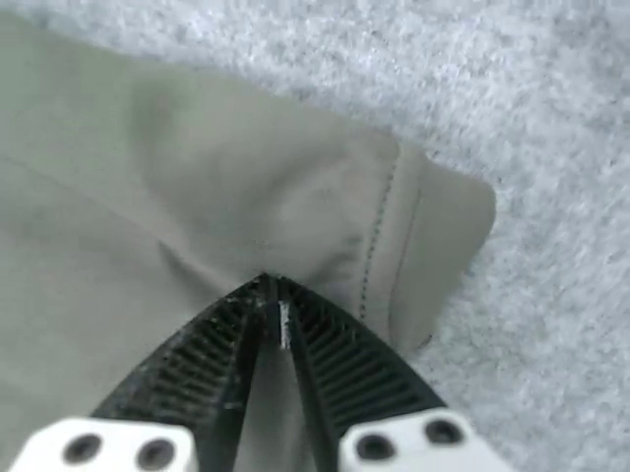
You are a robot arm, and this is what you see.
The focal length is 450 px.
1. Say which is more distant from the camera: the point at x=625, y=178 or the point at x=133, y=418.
The point at x=625, y=178.
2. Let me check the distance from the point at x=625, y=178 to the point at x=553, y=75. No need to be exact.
4 centimeters.
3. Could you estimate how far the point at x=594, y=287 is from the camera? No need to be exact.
13 centimeters.
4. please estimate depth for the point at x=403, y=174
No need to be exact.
12 centimeters.
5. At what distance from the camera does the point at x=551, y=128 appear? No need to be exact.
12 centimeters.
